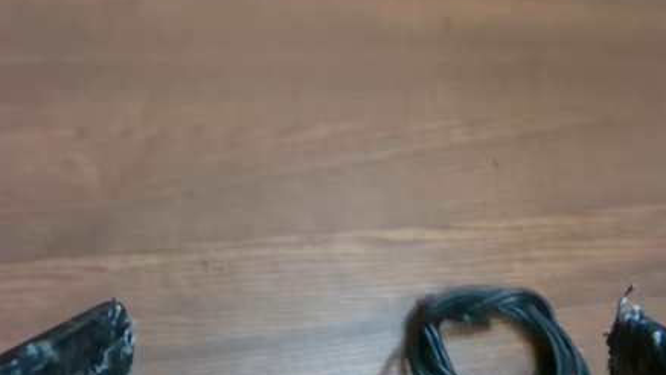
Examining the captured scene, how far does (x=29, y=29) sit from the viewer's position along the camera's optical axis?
48.4 cm

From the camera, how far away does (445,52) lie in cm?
55.7

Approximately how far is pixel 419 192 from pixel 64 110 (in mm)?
306

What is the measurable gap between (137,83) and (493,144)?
13.26 inches

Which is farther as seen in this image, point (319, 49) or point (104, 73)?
point (319, 49)

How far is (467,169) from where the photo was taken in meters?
0.448

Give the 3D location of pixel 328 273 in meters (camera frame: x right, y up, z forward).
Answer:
(-0.002, -0.062, 0.366)

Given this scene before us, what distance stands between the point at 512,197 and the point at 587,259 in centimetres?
8.1

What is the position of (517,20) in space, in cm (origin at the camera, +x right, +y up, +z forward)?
(24.5, 22.2, 62.6)

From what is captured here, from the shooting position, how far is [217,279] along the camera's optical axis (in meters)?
0.352

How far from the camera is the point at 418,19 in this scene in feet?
1.943

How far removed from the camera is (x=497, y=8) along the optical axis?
25.10 inches

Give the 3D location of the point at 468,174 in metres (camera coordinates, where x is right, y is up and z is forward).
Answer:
(0.124, 0.012, 0.444)

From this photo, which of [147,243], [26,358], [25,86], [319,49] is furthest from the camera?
[319,49]

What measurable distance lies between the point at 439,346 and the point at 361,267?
0.081m

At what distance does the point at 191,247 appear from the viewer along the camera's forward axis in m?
0.366

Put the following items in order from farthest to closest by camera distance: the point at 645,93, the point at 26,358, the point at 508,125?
the point at 645,93
the point at 508,125
the point at 26,358

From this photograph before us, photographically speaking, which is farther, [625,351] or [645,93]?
[645,93]

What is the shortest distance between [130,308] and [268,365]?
96mm

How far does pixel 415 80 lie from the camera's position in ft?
1.696

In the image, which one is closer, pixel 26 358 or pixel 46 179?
pixel 26 358

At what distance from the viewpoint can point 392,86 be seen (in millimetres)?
506

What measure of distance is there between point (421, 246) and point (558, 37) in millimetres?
402
